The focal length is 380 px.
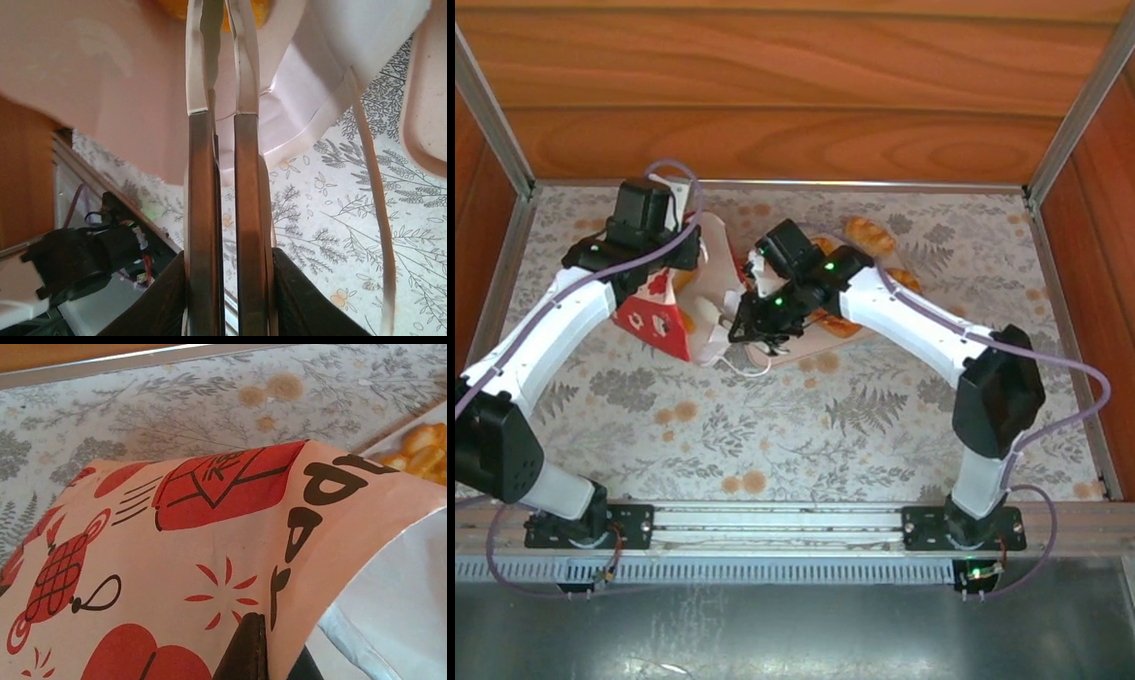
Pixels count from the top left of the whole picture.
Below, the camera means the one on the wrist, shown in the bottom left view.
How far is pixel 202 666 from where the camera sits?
0.12 metres

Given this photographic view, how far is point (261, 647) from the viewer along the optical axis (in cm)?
7.5

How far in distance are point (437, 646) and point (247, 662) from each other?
4.27 inches

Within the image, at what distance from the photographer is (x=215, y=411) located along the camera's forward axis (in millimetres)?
404

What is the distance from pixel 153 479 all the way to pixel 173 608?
0.07 metres

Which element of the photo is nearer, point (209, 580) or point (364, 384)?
point (209, 580)

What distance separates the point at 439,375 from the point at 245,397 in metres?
0.23

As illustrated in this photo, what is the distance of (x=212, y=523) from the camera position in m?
0.15

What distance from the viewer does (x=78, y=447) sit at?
39.1 centimetres

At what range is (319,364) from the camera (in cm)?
42.8

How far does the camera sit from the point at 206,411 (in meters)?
0.40

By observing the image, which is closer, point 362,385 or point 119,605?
point 119,605

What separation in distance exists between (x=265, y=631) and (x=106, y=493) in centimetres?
15.6

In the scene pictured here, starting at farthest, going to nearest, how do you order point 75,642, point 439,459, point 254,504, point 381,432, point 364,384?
1. point 364,384
2. point 381,432
3. point 439,459
4. point 75,642
5. point 254,504

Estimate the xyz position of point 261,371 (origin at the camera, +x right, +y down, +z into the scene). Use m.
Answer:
(0.043, -0.161, 0.425)

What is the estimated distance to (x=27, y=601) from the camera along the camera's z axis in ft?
0.66

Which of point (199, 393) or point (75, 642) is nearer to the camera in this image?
point (75, 642)

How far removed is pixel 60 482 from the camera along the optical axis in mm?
375

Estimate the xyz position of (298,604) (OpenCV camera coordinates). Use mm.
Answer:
(17, 20, 83)

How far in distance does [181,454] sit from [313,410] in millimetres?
150

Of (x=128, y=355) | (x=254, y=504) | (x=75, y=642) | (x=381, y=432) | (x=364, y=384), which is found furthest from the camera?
(x=128, y=355)

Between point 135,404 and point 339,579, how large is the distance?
37.3 centimetres

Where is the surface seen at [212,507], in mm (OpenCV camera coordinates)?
(-4, -2, 153)
